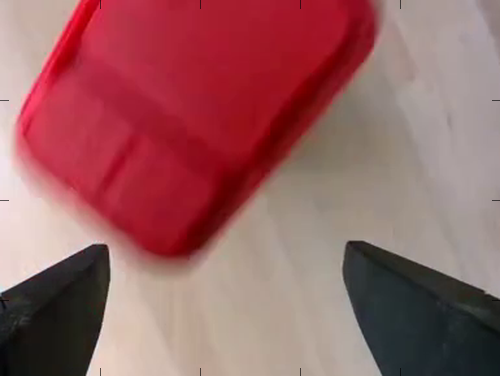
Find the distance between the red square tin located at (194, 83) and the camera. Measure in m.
0.075 m.
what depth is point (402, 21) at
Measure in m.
0.276 m.
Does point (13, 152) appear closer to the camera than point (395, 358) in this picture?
Nope.
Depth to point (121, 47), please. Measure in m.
0.074 m.
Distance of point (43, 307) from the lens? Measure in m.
0.065 m.
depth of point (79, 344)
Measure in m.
0.081 m.
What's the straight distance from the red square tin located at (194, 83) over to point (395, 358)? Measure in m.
0.070 m.
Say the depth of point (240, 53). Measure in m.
0.073 m.
